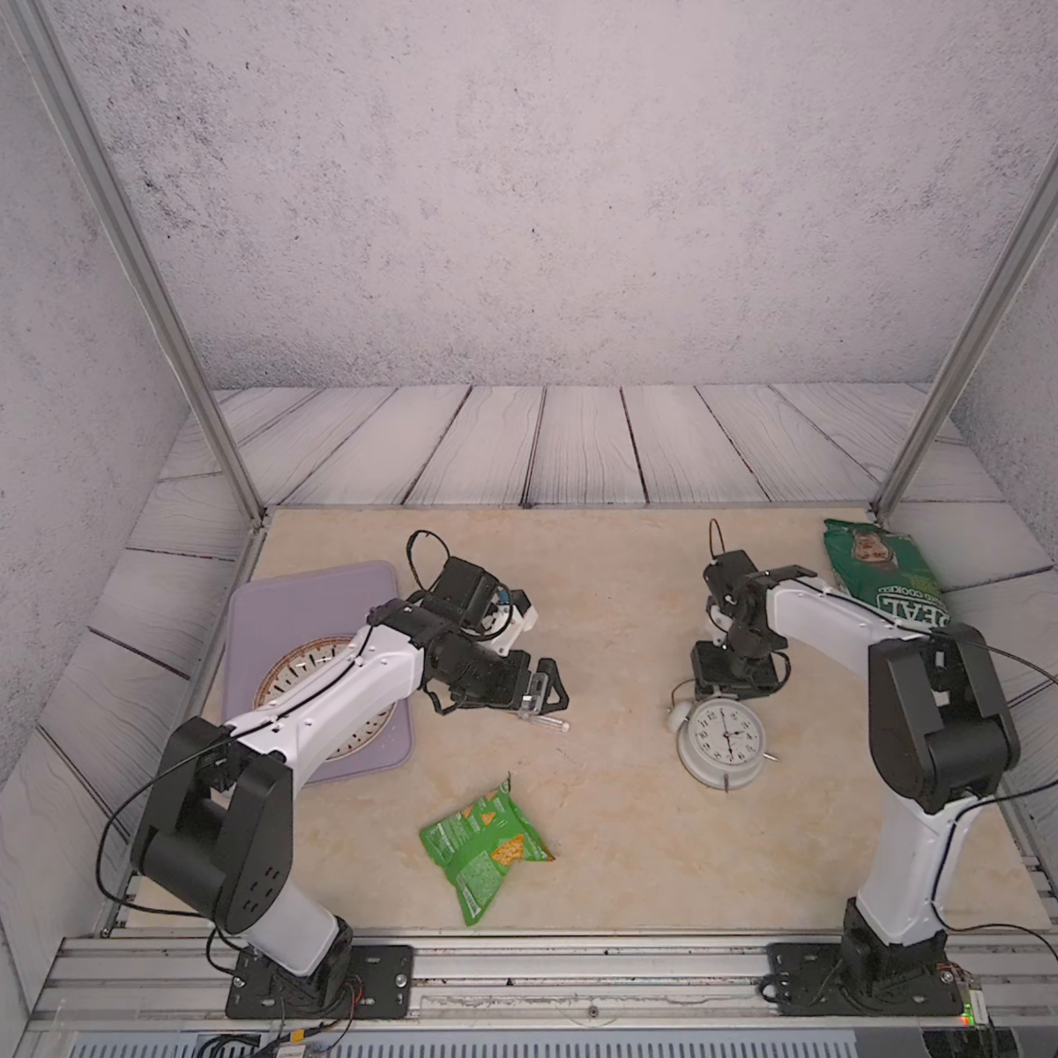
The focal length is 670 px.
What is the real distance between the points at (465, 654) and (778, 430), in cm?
73.0
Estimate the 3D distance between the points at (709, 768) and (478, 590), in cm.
41.1
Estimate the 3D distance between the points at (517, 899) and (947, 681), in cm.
54.0
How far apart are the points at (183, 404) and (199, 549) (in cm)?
23.1
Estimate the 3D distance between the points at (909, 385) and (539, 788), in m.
0.860
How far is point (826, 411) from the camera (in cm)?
111.8
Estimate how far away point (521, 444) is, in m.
1.166
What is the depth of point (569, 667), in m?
1.029
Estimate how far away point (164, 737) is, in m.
0.990
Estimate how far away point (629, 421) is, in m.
1.130
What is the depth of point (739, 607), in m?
0.755
